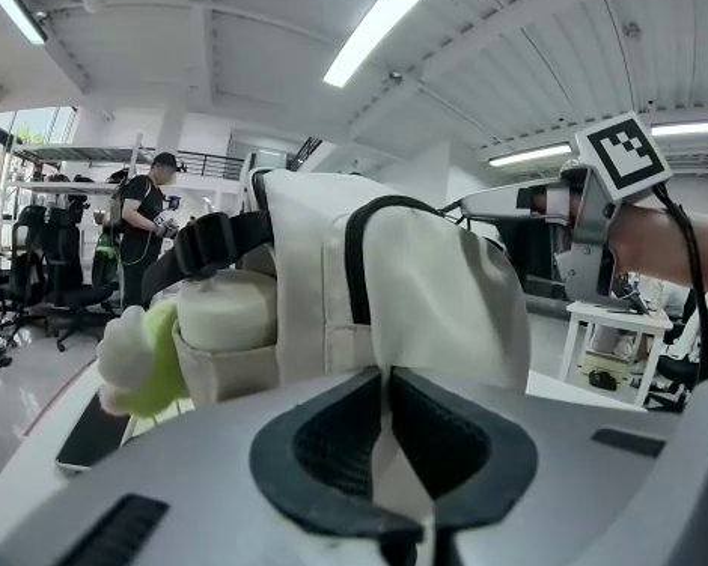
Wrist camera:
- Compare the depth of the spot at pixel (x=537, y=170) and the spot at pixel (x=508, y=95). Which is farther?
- As for the spot at pixel (x=537, y=170) and the spot at pixel (x=508, y=95), the farther away is the spot at pixel (x=537, y=170).
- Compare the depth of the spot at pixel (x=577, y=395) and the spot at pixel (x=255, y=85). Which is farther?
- As for the spot at pixel (x=577, y=395) and the spot at pixel (x=255, y=85), the farther away is the spot at pixel (x=255, y=85).
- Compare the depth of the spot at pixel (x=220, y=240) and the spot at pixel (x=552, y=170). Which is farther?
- As for the spot at pixel (x=220, y=240) and the spot at pixel (x=552, y=170), the farther away is the spot at pixel (x=552, y=170).
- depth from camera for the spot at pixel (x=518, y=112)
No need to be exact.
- Judging by eye, the spot at pixel (x=518, y=112) is 6 feet from the camera.
